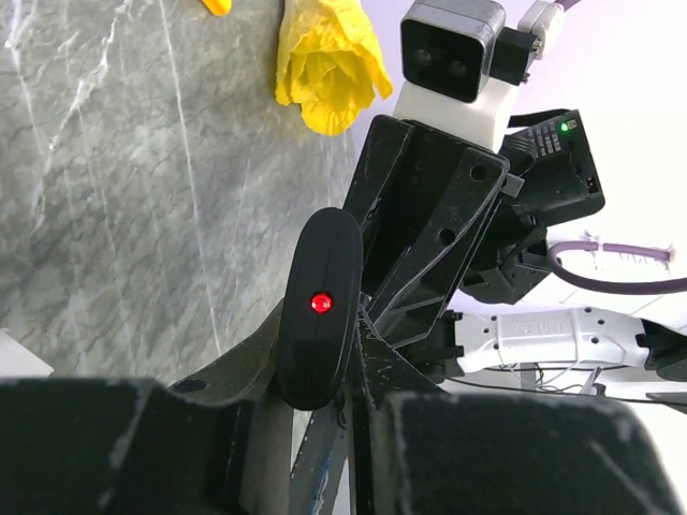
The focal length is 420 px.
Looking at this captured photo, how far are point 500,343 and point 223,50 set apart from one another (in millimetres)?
419

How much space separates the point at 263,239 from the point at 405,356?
0.25 metres

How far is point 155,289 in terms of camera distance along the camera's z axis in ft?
0.81

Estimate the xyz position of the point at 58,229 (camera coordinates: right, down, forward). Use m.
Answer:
(-0.131, -0.014, 0.192)

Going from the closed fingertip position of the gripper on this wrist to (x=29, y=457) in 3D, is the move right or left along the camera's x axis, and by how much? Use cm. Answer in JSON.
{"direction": "left", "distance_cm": 1.7}

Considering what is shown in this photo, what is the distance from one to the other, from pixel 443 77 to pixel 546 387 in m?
0.81

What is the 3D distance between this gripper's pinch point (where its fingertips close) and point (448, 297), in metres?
0.10

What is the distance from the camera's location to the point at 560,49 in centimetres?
58.7

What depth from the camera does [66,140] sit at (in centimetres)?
19.8

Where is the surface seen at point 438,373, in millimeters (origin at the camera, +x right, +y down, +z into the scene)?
(117, 138, 509)

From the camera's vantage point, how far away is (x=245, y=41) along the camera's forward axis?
36.8 centimetres

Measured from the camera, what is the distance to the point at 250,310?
0.35 m

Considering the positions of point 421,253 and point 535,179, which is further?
point 535,179

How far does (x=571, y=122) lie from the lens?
246 mm

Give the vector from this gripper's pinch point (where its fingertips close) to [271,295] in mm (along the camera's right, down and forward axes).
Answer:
(-59, 14, 233)

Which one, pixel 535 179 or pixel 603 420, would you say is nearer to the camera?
pixel 603 420

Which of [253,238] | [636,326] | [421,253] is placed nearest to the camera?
[421,253]

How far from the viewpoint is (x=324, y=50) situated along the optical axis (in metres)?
0.38

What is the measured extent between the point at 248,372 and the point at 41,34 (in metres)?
0.20

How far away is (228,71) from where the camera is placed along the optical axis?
33.8cm

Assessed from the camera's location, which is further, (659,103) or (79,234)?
(659,103)

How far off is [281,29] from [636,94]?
1.688ft

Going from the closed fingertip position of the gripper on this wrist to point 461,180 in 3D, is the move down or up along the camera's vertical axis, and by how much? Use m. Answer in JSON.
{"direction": "up", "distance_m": 0.054}

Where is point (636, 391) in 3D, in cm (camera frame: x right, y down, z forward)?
(48.2, 21.5, 68.1)

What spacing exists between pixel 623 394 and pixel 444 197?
0.70 meters

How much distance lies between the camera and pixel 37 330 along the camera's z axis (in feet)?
0.59

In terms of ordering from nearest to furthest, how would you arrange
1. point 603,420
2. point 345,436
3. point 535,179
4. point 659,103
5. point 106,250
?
point 603,420
point 106,250
point 535,179
point 345,436
point 659,103
